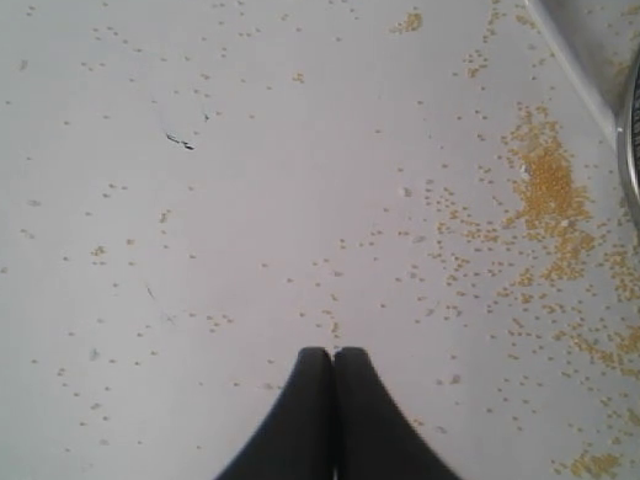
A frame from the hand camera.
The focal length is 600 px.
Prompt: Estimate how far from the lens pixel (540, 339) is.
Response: Approx. 26.3 centimeters.

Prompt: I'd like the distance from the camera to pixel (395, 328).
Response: Approx. 26.6 centimeters.

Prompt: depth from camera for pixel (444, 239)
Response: Approx. 26.9 centimeters.

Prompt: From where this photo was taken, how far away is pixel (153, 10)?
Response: Approx. 28.5 centimeters.

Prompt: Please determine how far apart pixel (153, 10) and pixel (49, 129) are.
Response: Approx. 7.3 centimeters.

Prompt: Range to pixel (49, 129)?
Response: Approx. 27.9 centimeters.

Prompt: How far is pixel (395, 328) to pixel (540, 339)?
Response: Approx. 6.3 centimeters.

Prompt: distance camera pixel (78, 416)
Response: Approx. 26.5 centimeters.

